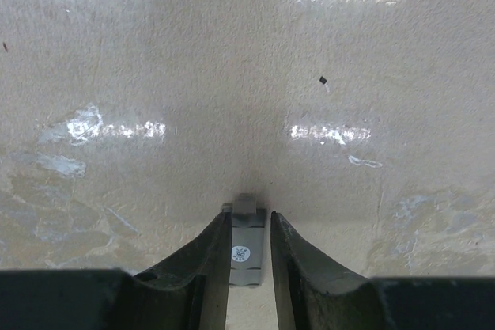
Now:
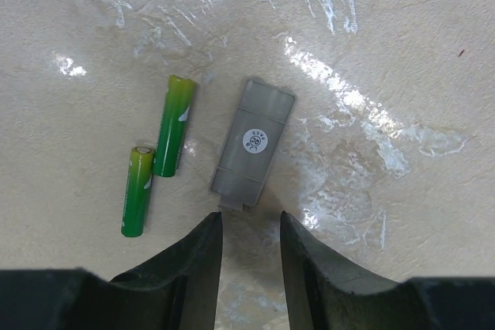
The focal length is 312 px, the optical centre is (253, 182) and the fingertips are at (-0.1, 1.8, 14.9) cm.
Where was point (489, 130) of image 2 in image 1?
[105, 88]
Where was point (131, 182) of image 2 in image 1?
out of view
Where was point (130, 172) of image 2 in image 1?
out of view
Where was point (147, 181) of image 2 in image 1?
out of view
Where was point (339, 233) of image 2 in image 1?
[92, 242]
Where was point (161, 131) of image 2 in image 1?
out of view
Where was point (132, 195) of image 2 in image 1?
out of view
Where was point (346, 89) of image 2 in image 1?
out of view
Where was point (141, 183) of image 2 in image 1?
out of view
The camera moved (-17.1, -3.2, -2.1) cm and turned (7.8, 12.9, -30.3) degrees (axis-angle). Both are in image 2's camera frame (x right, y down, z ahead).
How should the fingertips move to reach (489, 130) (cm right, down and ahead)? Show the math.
Same point in image 1: (105, 88)
Lens distortion: small
Without the rotation = (105, 88) rotated by (-7.8, -12.9, 30.3) degrees = (87, 39)
Parallax in x = 87 − 489 = -402 px
Pixels from centre = 87 − 253 = -166 px
Depth = (focal length × move right − pixels from centre × move ahead) ÷ parallax = (312 × (-17.1) − (-166) × (-2.1)) ÷ (-402) = (-5335.2 − 348.6) ÷ (-402) = -5683.8 ÷ (-402) = 14.1 cm
Right of the camera ≈ 10.8 cm
Down from the camera ≈ -2.4 cm
Offset = (right, down, depth) − fingertips = (10.8, -2.4, 14.1) − (-0.1, 1.8, 14.9) = (10.9, -4.2, -0.8) cm
Would the fingertips close on that exact spot? no
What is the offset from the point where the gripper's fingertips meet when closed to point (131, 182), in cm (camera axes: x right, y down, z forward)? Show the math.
Same point in image 1: out of view, so can't triangulate
Depth ≈ 13.7 cm
Right of the camera = (x − centre x) × depth ÷ focal length = (131 − 253) × 13.7 ÷ 312 = -5.4 cm
Down from the camera = (y − centre y) × depth ÷ focal length = (182 − 182) × 13.7 ÷ 312 = 0.0 cm
Offset = (right, down, depth) − fingertips = (-5.4, 0.0, 13.7) − (-0.1, 1.8, 14.9) = (-5.3, -1.8, -1.2) cm
Would the fingertips close on that exact spot? no
